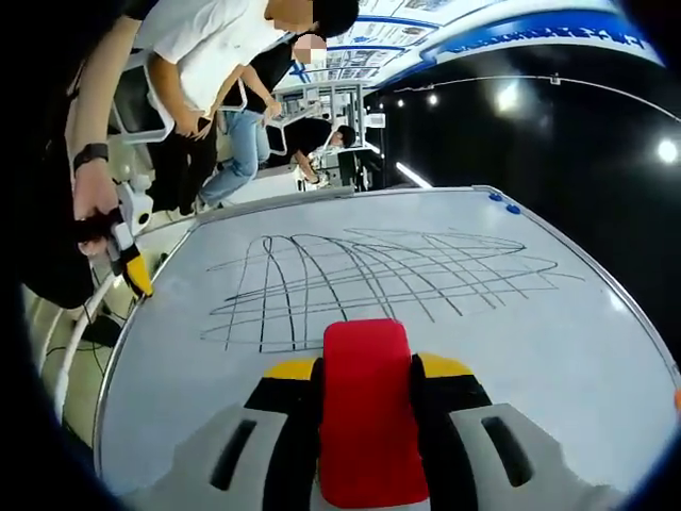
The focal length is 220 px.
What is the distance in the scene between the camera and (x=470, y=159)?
7.543ft

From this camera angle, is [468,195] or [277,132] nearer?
[468,195]

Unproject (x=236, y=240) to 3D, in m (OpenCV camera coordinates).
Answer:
(-0.169, -0.025, 0.275)

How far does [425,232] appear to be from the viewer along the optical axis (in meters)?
0.26

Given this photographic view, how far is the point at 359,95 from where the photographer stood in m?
3.57

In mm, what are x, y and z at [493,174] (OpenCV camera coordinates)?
(1447, -913, 2020)

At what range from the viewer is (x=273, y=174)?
5.520ft

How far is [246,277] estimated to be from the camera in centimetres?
20.8

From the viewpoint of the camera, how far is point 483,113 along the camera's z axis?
187.1cm

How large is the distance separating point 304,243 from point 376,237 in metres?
0.08

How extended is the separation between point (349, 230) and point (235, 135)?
4.232ft

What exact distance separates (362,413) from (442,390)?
44 mm

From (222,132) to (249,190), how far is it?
1.955 feet

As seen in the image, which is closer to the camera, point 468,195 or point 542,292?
point 542,292

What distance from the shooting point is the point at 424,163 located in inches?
126.44

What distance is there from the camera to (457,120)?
2331 mm

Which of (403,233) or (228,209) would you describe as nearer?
(403,233)

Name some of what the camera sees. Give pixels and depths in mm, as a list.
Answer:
- whiteboard (532, 351): 117 mm
- red eraser (365, 410): 94 mm
